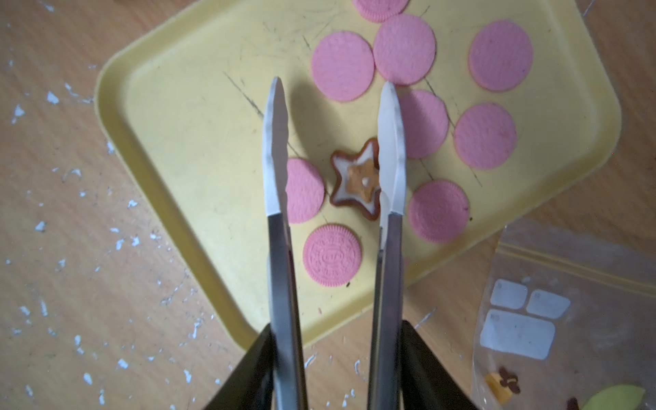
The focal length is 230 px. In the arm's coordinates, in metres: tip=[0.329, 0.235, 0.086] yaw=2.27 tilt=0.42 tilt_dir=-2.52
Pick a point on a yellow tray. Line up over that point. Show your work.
Yellow tray: pixel (183, 87)
Spot straight below the gripper: (329, 273)
Error right in the image ≈ -0.103 m
Error up in the image ≈ 0.122 m
Image right, in the arm's axes = (cos(yaw), sin(yaw)) = (cos(2.27), sin(2.27)) = (-0.644, 0.765)
Image up, in the arm's axes = (-sin(yaw), cos(yaw)) = (-0.765, -0.644)
Move = error right × image right + error up × image up = -0.103 × (-0.644, 0.765) + 0.122 × (-0.765, -0.644) = (-0.027, -0.157) m
New position = tip + move = (0.329, 0.235) + (-0.027, -0.157) = (0.302, 0.078) m
Distance to move = √((-0.027)² + (-0.157)²) = 0.159 m
Lined up already (within 0.02 m)? 0.159 ≥ 0.02, so no
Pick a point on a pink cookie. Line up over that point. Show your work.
Pink cookie: pixel (502, 49)
Spot straight below the gripper: (329, 273)
Error right in the image ≈ 0.118 m
Error up in the image ≈ 0.149 m
Image right, in the arm's axes = (cos(yaw), sin(yaw)) = (cos(2.27), sin(2.27)) = (-0.644, 0.765)
Image up, in the arm's axes = (-sin(yaw), cos(yaw)) = (-0.765, -0.644)
Move = error right × image right + error up × image up = 0.118 × (-0.644, 0.765) + 0.149 × (-0.765, -0.644) = (-0.190, -0.006) m
New position = tip + move = (0.329, 0.235) + (-0.190, -0.006) = (0.139, 0.229) m
Distance to move = √((-0.190)² + (-0.006)²) = 0.190 m
Lined up already (within 0.02 m)? 0.190 ≥ 0.02, so no
